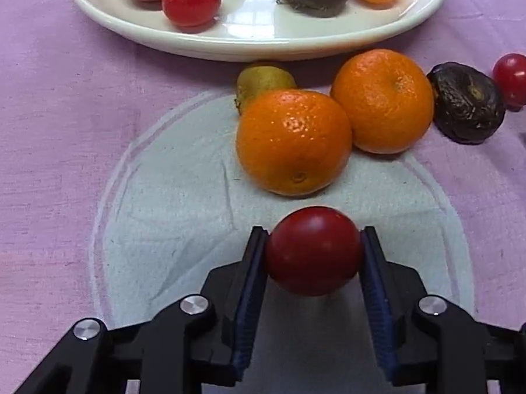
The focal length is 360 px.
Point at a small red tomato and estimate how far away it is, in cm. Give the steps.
Position in the image: (315, 249)
Endpoints: (265, 251), (362, 251)
Span in the image = 362 - 265 = 97 px
Actual span ≈ 2.9 cm
Distance = focal length * actual span / span in the image = 360 * 2.9 / 97 = 10.8 cm
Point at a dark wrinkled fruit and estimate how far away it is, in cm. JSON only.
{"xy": [467, 99], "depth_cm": 16.0}
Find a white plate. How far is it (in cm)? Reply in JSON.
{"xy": [253, 28], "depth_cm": 18.4}
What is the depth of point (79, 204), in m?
0.13
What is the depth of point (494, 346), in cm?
6.5
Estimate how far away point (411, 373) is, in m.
0.06
